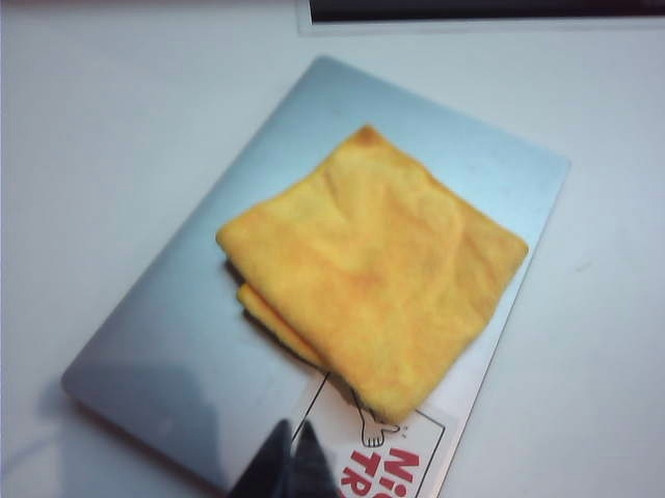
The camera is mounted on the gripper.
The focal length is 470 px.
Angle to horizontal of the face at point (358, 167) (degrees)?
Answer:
2
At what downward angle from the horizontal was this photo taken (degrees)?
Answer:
64
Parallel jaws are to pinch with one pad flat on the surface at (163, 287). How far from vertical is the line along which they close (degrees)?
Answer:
0
